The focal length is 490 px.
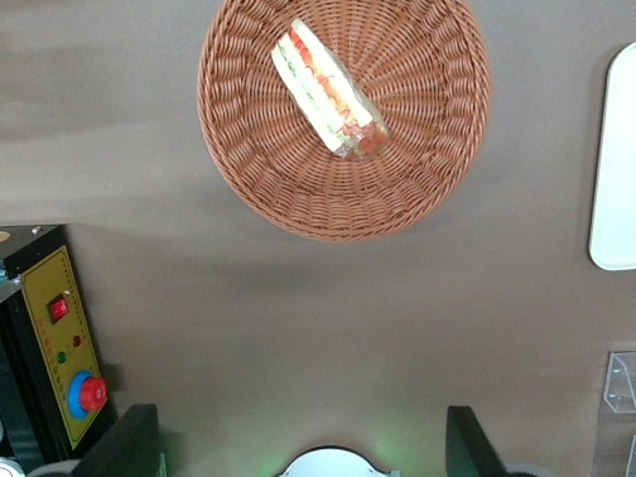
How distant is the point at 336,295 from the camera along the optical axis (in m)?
0.628

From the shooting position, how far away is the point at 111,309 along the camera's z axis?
2.130 ft

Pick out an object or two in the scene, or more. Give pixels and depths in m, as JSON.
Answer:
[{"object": "sandwich", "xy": [328, 88], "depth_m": 0.443}]

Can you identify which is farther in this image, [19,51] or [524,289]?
[524,289]

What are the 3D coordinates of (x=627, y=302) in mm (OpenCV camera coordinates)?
(404, 83, 612)

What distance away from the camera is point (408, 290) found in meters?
0.621

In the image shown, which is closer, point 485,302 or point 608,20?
point 608,20

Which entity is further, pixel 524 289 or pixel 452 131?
pixel 524 289

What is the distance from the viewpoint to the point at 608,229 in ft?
1.899

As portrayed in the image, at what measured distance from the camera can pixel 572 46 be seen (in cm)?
51.4

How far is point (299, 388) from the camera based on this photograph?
26.78 inches

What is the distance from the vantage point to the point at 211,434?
2.344 ft

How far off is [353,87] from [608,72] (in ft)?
0.969

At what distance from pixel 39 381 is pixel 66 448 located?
0.099m

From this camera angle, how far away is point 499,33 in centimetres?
51.4

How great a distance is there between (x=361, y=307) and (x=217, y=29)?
1.183ft

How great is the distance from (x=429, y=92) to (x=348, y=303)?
275 millimetres

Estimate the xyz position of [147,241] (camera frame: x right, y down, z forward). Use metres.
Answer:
(-0.210, 0.005, 0.614)
